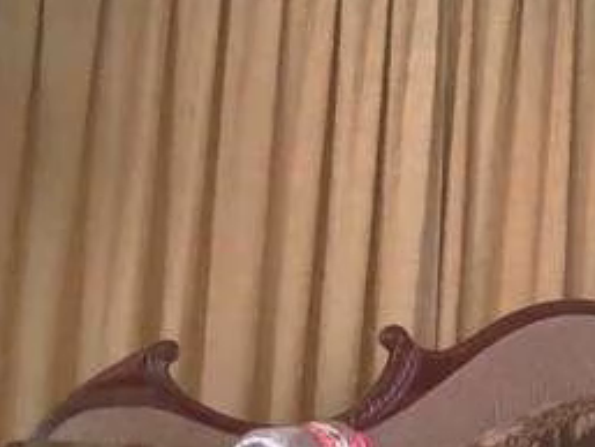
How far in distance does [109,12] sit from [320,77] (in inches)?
25.45

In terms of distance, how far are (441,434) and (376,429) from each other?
158 millimetres

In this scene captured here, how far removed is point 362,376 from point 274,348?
0.912 ft

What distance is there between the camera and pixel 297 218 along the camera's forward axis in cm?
277.2

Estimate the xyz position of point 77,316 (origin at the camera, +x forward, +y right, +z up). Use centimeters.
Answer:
(271.2, -64.1, -27.5)

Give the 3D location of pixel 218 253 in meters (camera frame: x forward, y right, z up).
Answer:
(2.744, -0.231, -0.093)

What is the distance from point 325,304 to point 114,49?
973 mm

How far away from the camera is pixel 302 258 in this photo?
276.1cm

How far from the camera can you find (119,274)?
105.94 inches

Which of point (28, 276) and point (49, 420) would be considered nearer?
point (49, 420)

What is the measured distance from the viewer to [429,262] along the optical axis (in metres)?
2.824

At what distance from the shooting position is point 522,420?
2.013 m

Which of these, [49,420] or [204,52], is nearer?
[49,420]

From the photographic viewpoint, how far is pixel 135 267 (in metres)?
2.698

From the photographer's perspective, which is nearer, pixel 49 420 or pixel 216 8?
pixel 49 420

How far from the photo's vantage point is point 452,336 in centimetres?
283.4

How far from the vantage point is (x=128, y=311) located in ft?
8.781

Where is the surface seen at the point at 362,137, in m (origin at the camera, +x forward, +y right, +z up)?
(2.808, 0.201, 0.258)

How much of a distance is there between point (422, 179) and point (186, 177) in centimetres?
71.2

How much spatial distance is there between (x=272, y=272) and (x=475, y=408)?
84.5 cm

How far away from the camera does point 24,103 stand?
272.6cm
